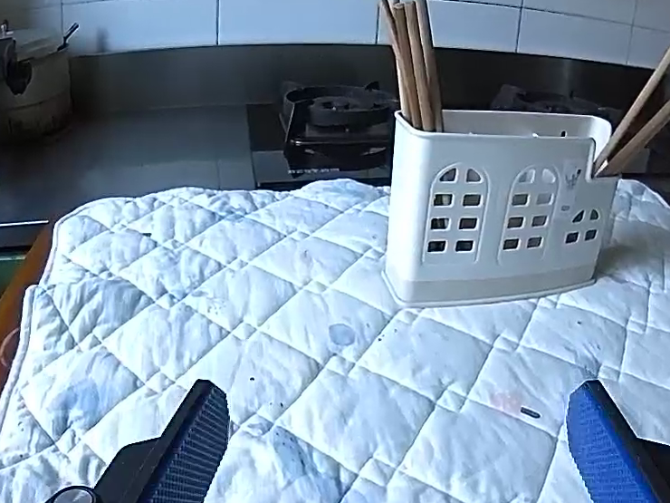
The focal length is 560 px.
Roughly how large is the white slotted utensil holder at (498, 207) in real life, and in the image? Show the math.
Physical size ~ 15.6 cm
Opposite edges: (500, 111), (500, 299)
Size in pixels = 299 - 111 = 188 px
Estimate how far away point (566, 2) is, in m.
1.19
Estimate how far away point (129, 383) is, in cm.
33.4
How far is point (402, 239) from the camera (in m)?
0.43
